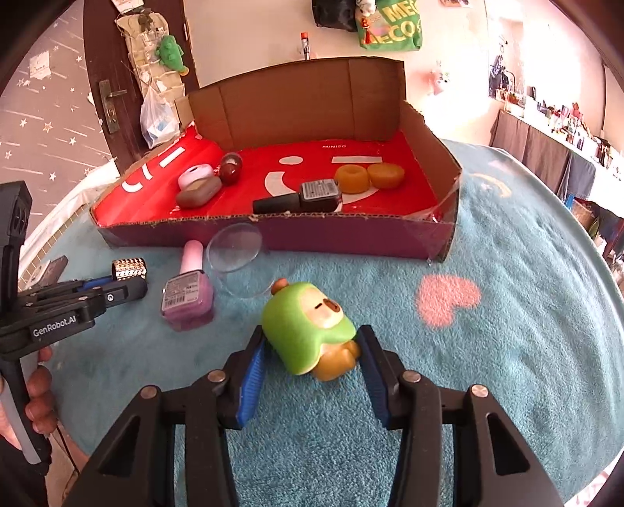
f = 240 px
Say the depth of the green bear figurine @ (307, 327).
A) 20.1 centimeters B) 9.2 centimeters
B) 9.2 centimeters
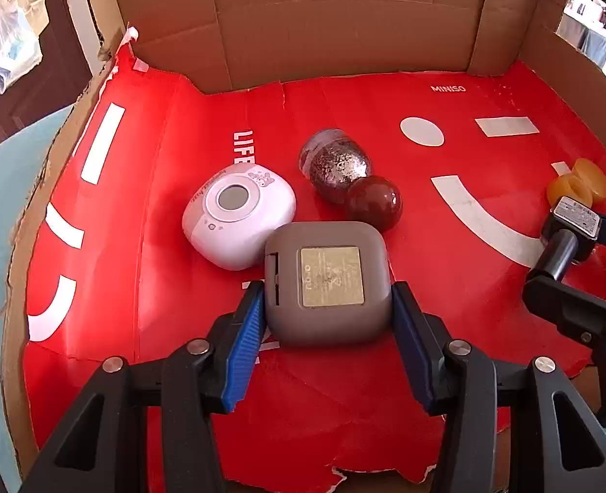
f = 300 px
Say the depth of the white round-cornered gadget @ (240, 216).
A) 12.5 centimeters B) 2.0 centimeters C) 6.8 centimeters D) 3.7 centimeters
A) 12.5 centimeters
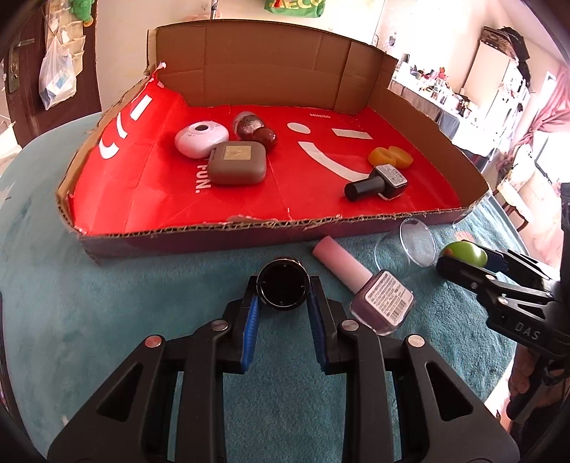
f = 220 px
Say the depth of the spot at (139, 145).
A) 4.5 centimeters B) 16.0 centimeters C) 6.9 centimeters D) 10.5 centimeters
B) 16.0 centimeters
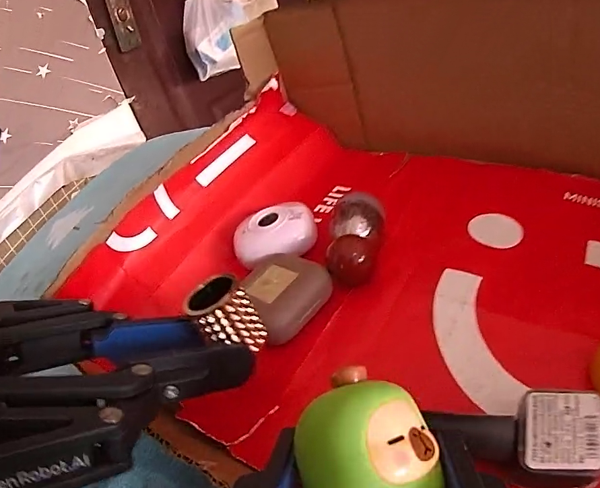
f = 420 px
Say the depth of the spot at (36, 458).
A) 8.2 centimeters B) 35.6 centimeters C) 17.1 centimeters
A) 8.2 centimeters
